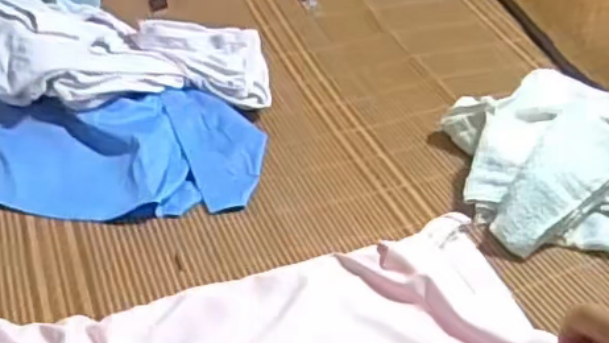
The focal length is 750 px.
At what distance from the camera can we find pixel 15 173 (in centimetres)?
84.4

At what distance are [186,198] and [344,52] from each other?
417 millimetres

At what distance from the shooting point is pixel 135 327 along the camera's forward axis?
634mm

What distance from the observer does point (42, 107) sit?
0.925m

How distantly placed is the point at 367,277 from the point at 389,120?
0.340 meters

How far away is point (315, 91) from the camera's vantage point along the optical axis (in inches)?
41.30

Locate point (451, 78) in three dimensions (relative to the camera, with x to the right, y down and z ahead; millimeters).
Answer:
(212, -132, 1076)

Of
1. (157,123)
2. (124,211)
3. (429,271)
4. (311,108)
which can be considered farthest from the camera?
(311,108)

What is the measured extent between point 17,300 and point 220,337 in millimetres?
198

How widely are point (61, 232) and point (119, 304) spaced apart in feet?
0.398

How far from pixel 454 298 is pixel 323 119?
38.7 centimetres

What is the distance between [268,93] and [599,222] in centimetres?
45.3

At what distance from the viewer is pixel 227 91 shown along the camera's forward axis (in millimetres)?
975

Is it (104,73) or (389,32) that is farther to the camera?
(389,32)

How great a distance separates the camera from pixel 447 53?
3.676 feet

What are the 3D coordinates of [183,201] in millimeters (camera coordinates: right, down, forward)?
(-123, 33, 816)

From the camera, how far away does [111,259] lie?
0.748 meters

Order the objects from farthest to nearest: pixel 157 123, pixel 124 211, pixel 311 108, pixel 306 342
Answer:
pixel 311 108, pixel 157 123, pixel 124 211, pixel 306 342

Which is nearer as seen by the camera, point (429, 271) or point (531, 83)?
point (429, 271)

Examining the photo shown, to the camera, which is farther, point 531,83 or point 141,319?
point 531,83

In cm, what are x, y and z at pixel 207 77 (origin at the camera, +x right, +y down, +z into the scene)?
(-11.6, -11.4, 98.8)

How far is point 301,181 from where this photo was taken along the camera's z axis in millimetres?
870

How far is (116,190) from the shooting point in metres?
0.826
